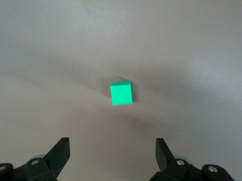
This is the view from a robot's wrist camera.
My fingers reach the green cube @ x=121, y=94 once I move 9 millimetres to the right, 52 millimetres up and 84 millimetres forward.
